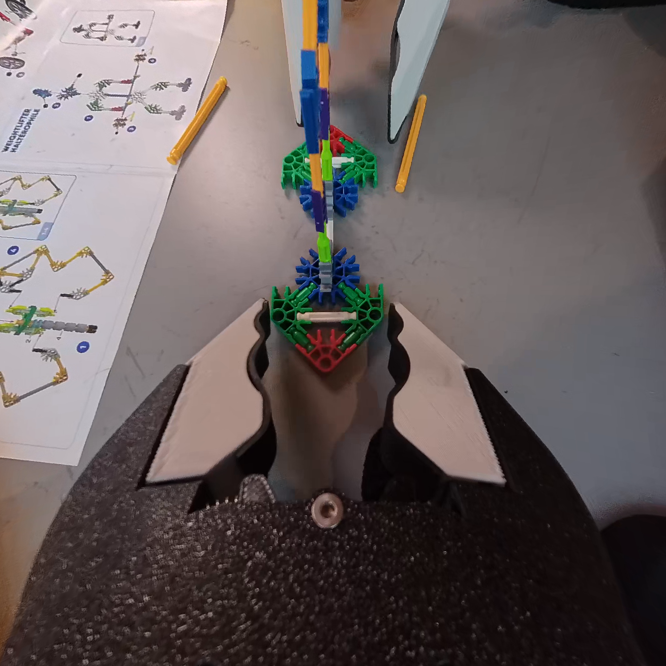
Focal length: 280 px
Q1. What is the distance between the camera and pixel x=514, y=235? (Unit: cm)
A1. Estimated at 17.5 cm.

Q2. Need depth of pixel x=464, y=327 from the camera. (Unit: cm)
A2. Around 15.8 cm.

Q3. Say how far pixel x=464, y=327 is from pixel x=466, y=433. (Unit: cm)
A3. About 10.0 cm.

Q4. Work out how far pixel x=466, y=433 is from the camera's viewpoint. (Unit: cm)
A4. Looks like 7.1 cm.

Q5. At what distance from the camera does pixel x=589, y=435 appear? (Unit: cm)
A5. About 13.9 cm.

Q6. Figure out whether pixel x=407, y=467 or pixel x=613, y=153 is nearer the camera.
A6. Looks like pixel x=407, y=467.

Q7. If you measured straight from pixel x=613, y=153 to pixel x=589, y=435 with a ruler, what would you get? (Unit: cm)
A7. Around 19.2 cm, point to point.

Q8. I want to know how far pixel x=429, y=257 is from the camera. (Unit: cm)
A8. Roughly 17.2 cm from the viewpoint.

